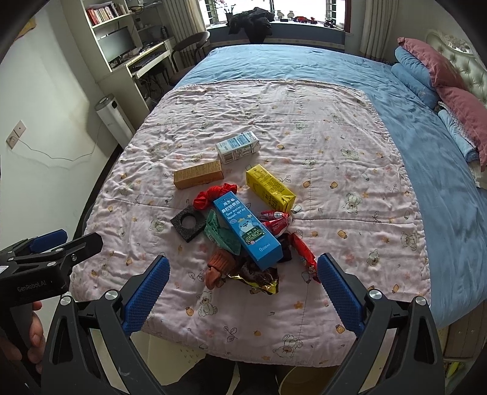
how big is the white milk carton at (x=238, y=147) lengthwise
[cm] 11.5 cm
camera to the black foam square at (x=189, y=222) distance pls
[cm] 42.1 cm
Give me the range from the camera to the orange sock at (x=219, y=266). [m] 0.335 m
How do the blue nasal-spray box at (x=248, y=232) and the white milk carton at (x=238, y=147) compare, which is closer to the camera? the blue nasal-spray box
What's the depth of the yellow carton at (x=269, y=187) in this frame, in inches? 15.3 in
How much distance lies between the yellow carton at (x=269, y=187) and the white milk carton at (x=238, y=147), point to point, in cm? 15.8 cm
